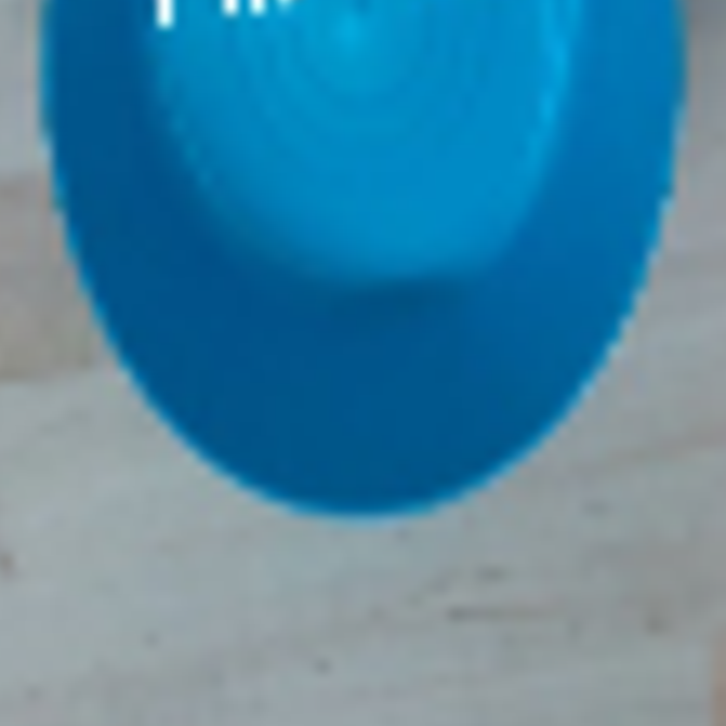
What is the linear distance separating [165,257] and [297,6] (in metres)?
0.047

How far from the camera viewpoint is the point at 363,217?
13.66 inches

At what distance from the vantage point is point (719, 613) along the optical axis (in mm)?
385

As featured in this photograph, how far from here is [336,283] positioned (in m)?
0.350

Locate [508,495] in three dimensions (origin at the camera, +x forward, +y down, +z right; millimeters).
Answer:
(374, 23, 33)

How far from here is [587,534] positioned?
14.85 inches

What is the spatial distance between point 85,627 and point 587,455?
0.399 feet

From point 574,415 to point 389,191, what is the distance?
6.0 cm

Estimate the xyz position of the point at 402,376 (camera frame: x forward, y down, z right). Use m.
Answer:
(0.341, 0.002, 0.008)

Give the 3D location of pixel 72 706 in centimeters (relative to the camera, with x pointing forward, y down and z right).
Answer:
(39.1, 6.2, -7.0)

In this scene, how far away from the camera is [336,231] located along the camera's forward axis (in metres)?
0.348

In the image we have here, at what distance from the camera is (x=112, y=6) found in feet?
1.066

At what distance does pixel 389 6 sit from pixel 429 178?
0.029m

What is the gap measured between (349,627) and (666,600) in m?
0.075

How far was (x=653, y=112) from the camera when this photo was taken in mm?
319

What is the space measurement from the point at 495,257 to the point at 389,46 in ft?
0.133

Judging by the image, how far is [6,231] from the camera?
351 mm

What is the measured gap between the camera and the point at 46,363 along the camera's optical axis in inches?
14.24
